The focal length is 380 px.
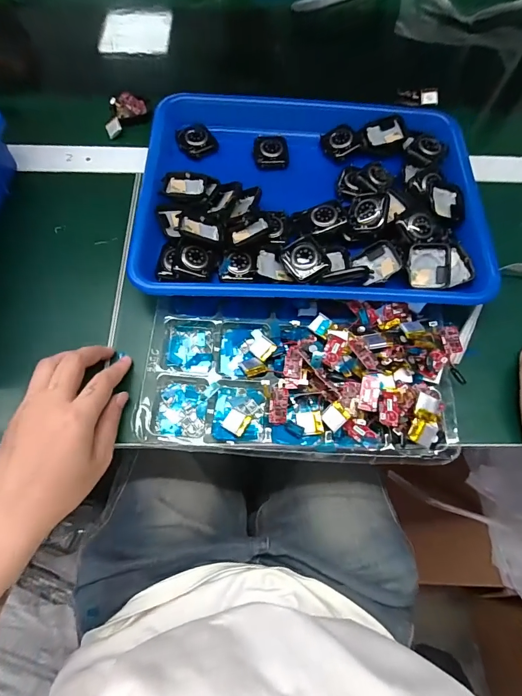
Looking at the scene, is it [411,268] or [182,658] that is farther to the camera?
[411,268]

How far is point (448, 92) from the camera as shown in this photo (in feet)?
5.79

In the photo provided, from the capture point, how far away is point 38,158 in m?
0.42

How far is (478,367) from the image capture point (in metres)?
0.35

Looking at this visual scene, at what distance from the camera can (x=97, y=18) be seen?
1.30 m

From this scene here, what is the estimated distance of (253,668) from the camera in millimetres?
227

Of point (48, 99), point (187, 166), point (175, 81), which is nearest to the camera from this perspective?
point (187, 166)

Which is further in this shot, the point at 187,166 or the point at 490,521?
the point at 490,521

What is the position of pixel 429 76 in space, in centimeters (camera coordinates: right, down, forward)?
(78.3, -126.5, 175.2)

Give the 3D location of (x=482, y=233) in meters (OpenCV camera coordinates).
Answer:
(0.210, -0.109, 0.357)

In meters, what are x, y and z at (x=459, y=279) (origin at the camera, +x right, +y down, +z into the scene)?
(0.186, -0.064, 0.353)

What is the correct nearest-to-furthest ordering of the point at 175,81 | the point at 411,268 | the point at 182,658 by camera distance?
the point at 182,658
the point at 411,268
the point at 175,81

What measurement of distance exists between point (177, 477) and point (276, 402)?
0.18 metres

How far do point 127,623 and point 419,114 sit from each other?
1.934ft

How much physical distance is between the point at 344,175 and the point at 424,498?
0.66m

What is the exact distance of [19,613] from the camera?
599mm

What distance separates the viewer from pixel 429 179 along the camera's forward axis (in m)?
0.38

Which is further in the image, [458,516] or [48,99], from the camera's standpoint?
[48,99]

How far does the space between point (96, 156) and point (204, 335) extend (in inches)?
10.48

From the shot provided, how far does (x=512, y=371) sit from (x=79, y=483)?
14.67 inches

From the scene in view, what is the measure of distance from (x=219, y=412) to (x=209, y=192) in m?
0.21

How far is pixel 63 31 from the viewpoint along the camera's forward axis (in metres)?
1.27

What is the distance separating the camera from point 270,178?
0.40 m
